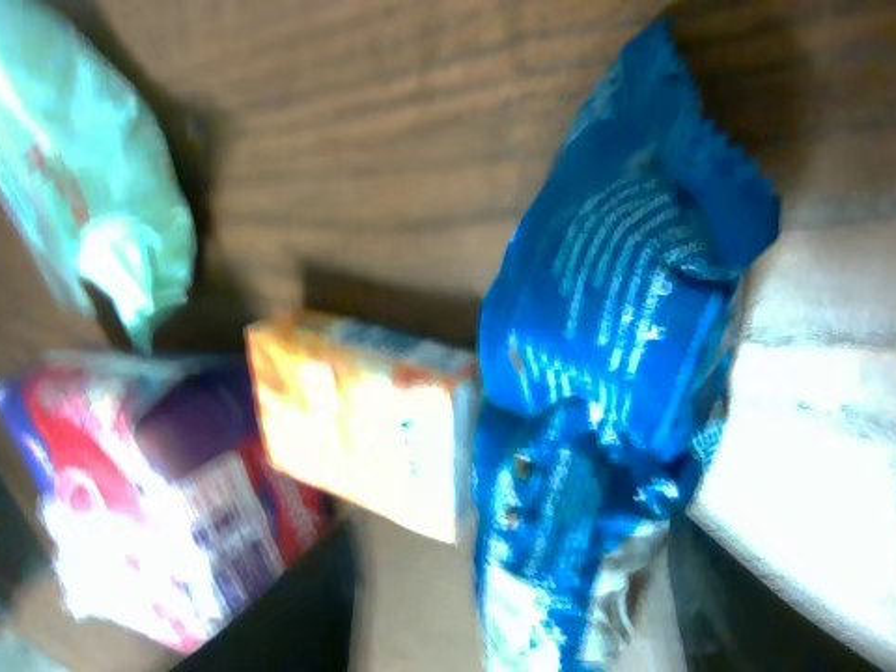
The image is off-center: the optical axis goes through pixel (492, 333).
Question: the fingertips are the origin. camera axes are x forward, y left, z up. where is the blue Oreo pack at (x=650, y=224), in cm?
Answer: [-0.5, -2.4, 5.1]

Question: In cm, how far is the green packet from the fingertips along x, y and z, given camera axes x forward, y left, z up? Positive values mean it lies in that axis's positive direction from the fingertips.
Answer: [8.5, 12.8, 9.5]

